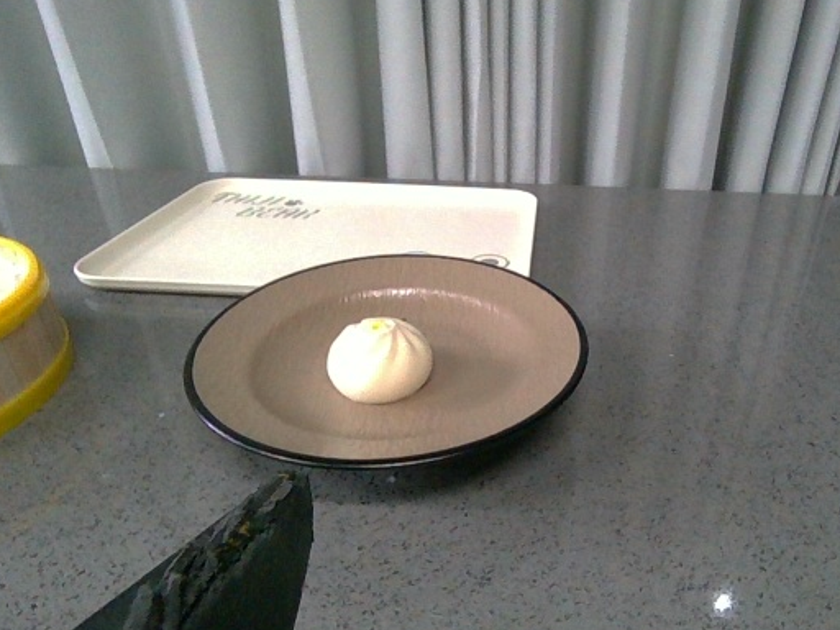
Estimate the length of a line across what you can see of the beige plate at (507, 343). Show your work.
Real size ~ 20.9 cm
Opposite edges: (187, 361), (584, 361)
Size in pixels = 584 - 187 = 397 px
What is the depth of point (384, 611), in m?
0.269
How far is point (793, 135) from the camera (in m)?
0.745
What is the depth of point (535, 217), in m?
0.687
